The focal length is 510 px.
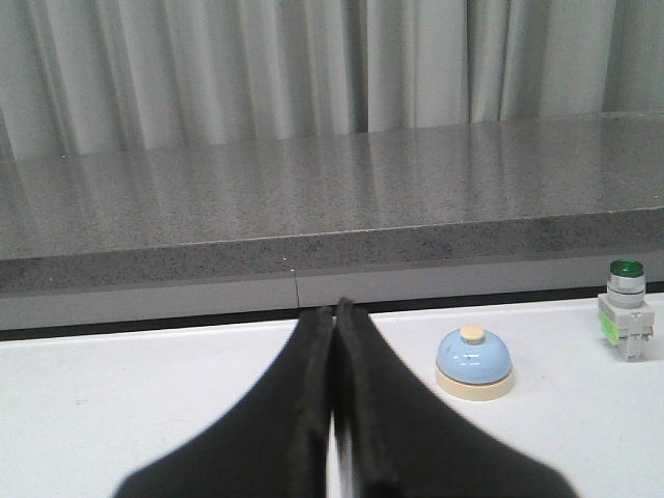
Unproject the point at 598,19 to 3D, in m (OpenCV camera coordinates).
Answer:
(0.532, -0.419, 1.036)

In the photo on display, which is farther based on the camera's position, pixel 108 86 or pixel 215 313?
pixel 108 86

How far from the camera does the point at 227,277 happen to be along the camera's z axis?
1.719 feet

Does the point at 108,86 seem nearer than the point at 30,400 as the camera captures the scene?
No

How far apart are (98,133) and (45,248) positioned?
0.634 metres

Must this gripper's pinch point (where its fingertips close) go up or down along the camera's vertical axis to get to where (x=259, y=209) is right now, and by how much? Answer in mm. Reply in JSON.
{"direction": "up", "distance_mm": 56}

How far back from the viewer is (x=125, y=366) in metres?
0.482

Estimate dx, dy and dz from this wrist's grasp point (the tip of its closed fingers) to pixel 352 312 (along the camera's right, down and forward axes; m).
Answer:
(0.005, -0.015, -0.005)

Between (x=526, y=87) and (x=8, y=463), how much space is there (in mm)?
1083

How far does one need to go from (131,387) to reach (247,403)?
1.401ft

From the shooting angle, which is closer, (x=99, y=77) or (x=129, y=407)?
(x=129, y=407)

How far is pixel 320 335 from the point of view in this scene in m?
0.097

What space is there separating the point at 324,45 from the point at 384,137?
0.751ft

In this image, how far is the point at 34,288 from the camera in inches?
20.69

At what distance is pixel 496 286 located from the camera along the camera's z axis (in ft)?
1.753

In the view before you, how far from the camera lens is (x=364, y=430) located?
66 millimetres

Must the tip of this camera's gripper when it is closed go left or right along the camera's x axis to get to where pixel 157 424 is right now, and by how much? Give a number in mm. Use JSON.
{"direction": "left", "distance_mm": 137}

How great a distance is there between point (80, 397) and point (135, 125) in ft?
2.552

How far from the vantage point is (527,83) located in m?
1.098

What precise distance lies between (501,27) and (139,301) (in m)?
0.873

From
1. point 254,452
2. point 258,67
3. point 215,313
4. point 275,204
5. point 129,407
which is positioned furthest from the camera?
point 258,67

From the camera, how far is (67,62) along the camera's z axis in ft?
3.367

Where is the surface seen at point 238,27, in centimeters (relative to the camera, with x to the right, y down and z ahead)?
(-19.5, -41.3, 106.0)

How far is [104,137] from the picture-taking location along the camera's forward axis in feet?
3.614

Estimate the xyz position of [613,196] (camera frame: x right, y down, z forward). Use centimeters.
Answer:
(29.4, -3.3, 54.1)

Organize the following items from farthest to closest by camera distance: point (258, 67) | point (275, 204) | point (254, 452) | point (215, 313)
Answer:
1. point (258, 67)
2. point (275, 204)
3. point (215, 313)
4. point (254, 452)

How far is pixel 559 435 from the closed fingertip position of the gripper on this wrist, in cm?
31.4
